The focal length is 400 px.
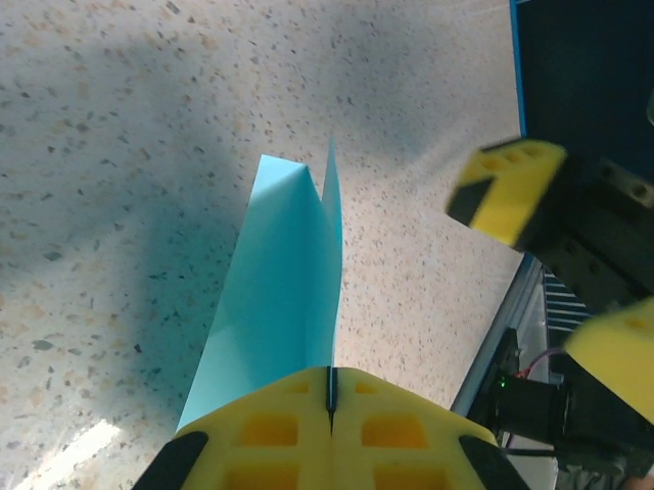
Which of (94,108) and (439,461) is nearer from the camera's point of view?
(439,461)

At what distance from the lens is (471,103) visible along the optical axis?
394 millimetres

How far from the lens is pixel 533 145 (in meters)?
0.201

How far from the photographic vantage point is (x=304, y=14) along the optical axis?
0.201 meters

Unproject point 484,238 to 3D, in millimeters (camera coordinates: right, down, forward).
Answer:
(174, -7, 437)

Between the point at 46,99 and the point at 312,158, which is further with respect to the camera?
the point at 312,158

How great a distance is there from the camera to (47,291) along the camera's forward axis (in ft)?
0.386

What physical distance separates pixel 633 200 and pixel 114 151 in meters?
0.223

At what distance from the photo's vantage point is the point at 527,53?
0.563m

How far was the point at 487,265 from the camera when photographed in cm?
44.7

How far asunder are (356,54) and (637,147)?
511 mm

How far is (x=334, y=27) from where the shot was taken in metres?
0.220

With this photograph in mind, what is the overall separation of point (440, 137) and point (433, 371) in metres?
0.199

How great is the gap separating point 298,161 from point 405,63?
0.140 metres

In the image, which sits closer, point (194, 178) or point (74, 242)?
point (74, 242)

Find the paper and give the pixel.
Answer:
(281, 295)

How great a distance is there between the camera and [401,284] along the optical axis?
289mm

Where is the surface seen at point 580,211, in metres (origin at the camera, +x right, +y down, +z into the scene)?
(0.134, -0.017, 0.207)
